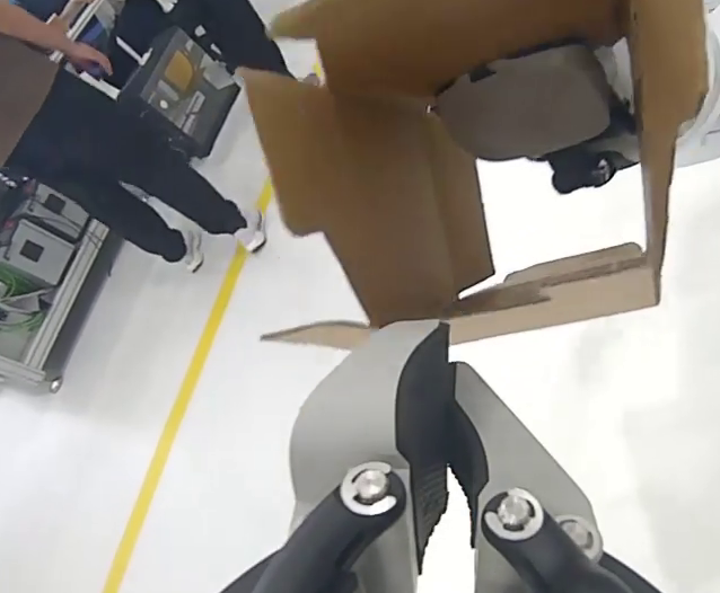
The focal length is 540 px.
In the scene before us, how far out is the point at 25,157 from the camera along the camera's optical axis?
1.795 metres

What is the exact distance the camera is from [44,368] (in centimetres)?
303.1

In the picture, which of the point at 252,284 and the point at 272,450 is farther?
the point at 252,284

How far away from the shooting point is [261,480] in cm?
166.6

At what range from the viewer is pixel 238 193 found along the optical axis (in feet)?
8.549

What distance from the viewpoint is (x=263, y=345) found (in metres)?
1.966

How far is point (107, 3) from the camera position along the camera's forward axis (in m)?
2.973

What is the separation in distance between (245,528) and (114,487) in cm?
80.9

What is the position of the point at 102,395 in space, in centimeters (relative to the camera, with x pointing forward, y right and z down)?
(254.3, -115.5, 44.6)

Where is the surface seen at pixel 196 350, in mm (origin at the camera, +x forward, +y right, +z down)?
(2219, -638, 214)

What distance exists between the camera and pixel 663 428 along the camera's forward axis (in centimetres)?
42.2

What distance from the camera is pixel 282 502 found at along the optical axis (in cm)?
157.5

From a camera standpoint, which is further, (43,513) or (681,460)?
(43,513)

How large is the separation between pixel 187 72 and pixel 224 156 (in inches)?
20.19

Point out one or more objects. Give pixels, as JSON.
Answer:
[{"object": "carton", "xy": [461, 143]}]

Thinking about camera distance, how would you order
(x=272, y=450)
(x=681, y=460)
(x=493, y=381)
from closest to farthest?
1. (x=681, y=460)
2. (x=493, y=381)
3. (x=272, y=450)

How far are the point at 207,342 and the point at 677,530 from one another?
2003 millimetres

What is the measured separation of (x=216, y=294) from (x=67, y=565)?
121.3cm
